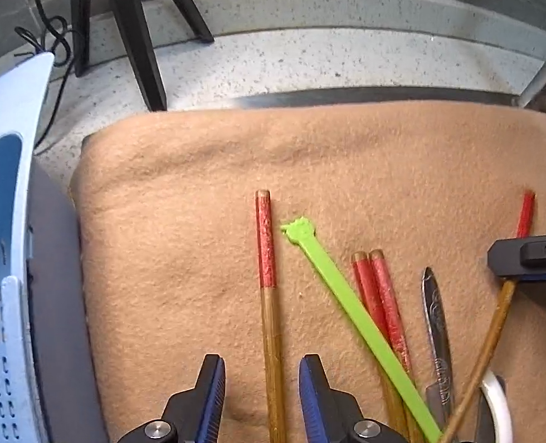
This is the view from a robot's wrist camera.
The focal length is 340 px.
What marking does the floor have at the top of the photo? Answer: Small dark speckles
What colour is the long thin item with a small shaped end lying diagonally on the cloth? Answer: Bright lime green
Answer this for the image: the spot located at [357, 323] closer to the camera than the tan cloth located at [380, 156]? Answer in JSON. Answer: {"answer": true}
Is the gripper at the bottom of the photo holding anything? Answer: No, its two fingers are open with a stick lying between them, but they aren't gripping it.
